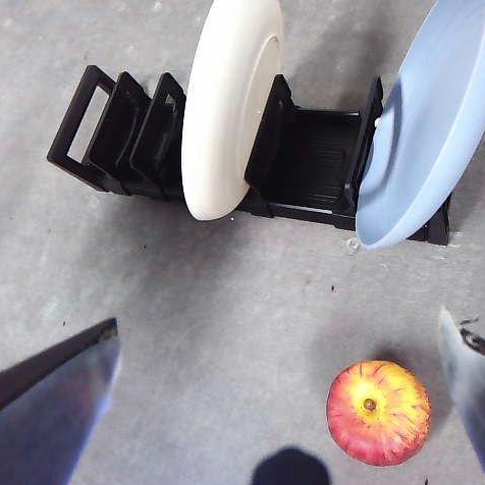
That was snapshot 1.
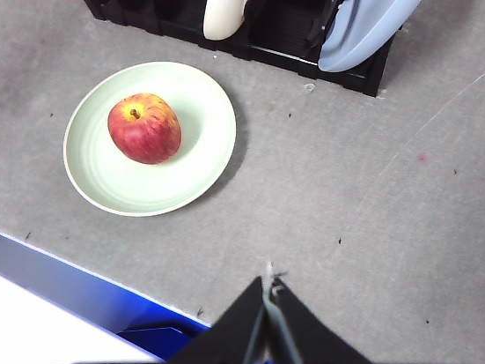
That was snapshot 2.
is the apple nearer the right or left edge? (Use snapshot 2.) Left
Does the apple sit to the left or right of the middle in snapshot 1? Right
